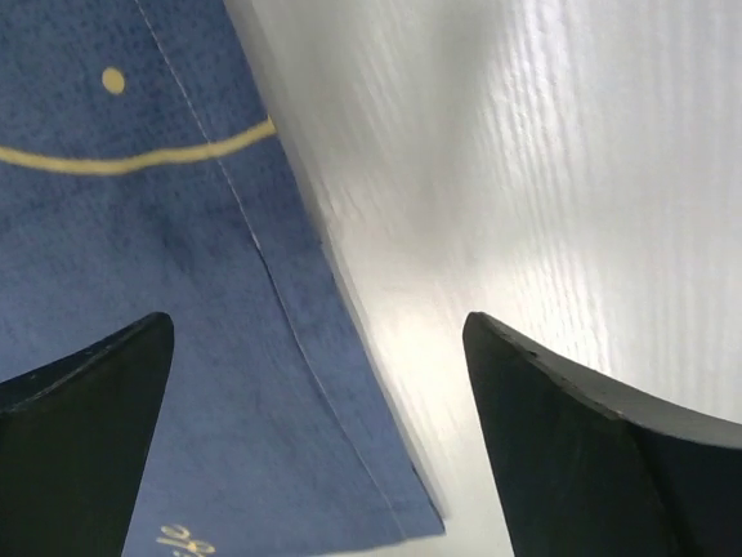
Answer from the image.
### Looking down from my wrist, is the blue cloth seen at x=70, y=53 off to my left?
yes

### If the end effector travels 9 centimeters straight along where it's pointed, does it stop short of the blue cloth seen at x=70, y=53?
no

